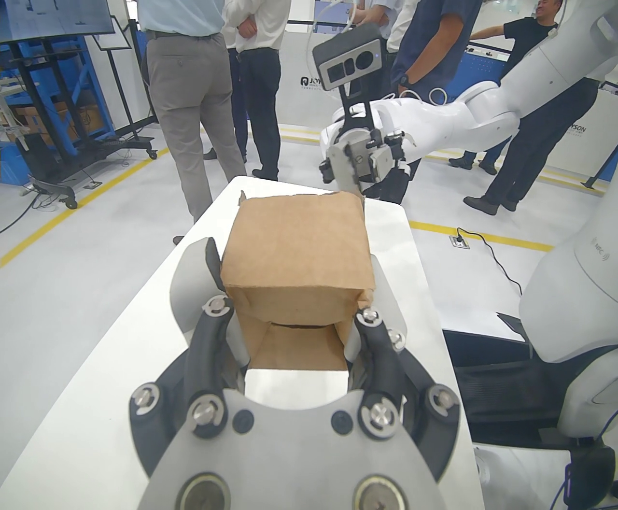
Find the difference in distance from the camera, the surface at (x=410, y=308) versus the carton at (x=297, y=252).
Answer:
14.7in
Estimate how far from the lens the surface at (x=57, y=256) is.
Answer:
50.9in
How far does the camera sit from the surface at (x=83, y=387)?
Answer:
12.3in
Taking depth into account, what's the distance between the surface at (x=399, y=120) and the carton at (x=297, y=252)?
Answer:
14.7in
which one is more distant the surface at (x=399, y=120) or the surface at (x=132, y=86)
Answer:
the surface at (x=132, y=86)
